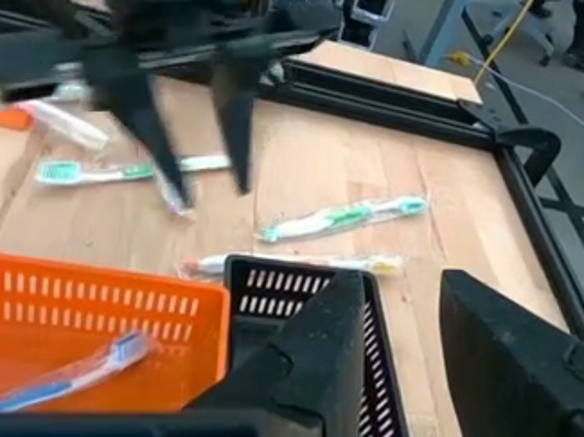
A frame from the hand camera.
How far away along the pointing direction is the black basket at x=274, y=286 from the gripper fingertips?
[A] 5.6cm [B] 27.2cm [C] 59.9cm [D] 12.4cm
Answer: B
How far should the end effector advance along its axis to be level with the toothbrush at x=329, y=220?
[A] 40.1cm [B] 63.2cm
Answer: A
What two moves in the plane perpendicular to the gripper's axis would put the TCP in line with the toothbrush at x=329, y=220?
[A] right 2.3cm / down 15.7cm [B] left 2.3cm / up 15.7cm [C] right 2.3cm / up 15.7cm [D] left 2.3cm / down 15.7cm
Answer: D
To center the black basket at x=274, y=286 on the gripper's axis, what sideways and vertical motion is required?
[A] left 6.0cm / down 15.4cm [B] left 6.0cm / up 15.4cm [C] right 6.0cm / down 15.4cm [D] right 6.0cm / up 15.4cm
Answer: A
